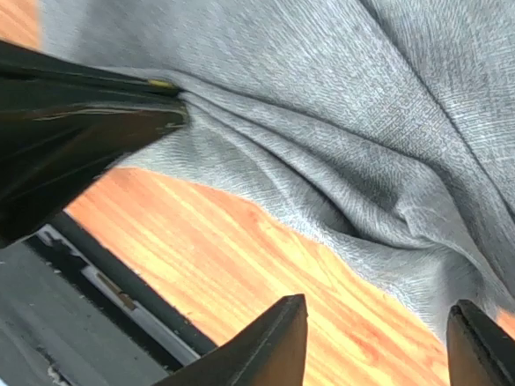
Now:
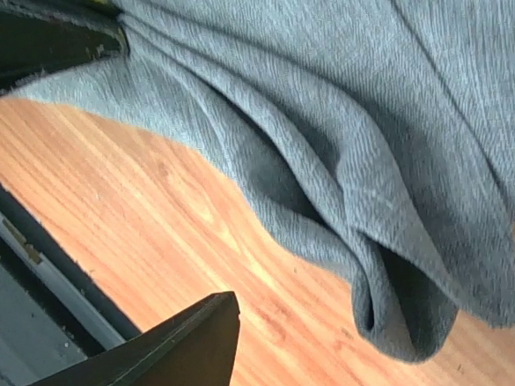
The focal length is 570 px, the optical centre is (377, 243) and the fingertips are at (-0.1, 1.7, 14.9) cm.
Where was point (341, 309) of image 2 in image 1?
[426, 327]
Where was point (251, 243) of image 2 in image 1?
[340, 276]
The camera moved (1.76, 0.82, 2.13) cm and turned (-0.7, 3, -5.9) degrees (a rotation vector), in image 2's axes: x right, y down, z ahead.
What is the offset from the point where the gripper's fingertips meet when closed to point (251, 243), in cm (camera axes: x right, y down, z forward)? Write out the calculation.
Same point in image 1: (340, 276)
Lens distortion: small
With the camera's turn undone = (340, 276) rotated by (0.7, -3, 5.9) degrees = (307, 264)
Disparity in x = 307 - 251 = 56 px
Pixels from centre = 307 - 377 = -70 px
Depth = (focal length * move right - pixels from centre * move ahead) / disparity = (570 * 1.76 - (-70) * 2.13) / 56 = (1003.2 - (-149.1)) / 56 = 1152.3 / 56 = 20.6 cm
Right of the camera = (x - centre x) * depth / focal length = (251 - 377) * 20.6 / 570 = -4.6 cm
Down from the camera = (y - centre y) * depth / focal length = (243 - 243) * 20.6 / 570 = 0.0 cm
Offset = (right, down, depth) - fingertips = (-4.6, 0.0, 20.6) - (-0.1, 1.7, 14.9) = (-4.5, -1.7, 5.7) cm
Is that point where the fingertips would close? no
